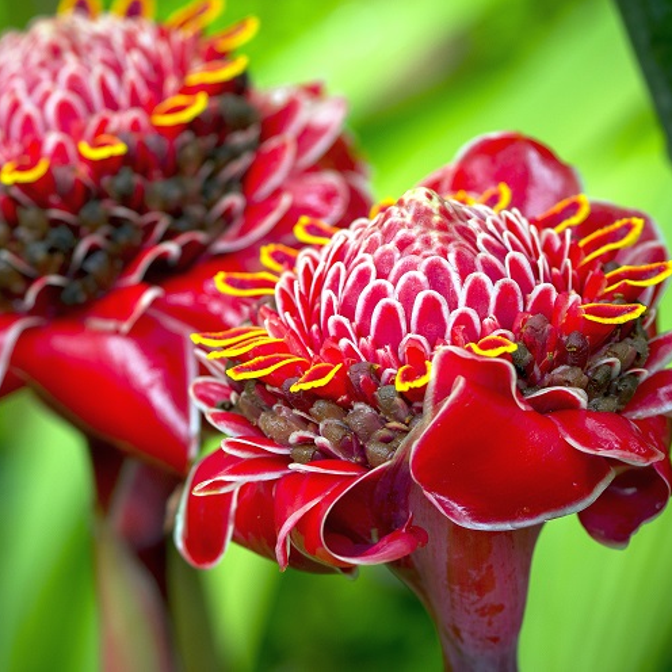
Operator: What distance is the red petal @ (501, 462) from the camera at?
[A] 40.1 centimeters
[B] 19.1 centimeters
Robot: A
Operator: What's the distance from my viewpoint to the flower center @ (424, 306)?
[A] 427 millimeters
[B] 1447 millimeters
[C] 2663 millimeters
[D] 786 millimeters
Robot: A
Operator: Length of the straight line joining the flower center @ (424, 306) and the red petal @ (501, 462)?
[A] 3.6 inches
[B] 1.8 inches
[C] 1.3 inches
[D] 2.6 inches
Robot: B
